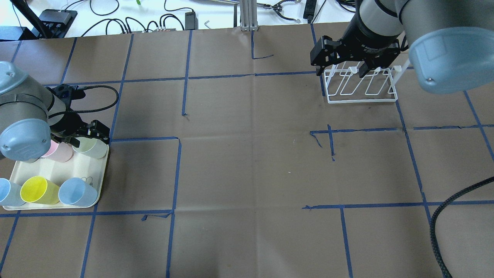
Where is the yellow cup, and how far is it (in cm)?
(35, 189), 80.1 cm
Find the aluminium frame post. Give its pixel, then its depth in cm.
(249, 12), 99.3 cm
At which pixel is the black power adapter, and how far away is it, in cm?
(192, 22), 119.8 cm
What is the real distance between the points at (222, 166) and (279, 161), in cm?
18.2
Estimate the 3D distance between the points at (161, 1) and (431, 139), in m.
1.266
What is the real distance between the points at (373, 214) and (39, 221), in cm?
97.9
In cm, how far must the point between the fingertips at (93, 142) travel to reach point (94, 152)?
4.6
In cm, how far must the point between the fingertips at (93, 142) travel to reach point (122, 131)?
12.3
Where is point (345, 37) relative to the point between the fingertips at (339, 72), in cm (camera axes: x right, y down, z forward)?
-3.1, -2.6, -12.3
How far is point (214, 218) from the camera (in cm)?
77.9
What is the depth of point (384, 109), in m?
0.898
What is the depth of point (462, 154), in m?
0.824
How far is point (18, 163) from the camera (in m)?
0.880
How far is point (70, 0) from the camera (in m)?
1.309
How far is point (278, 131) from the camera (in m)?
0.885
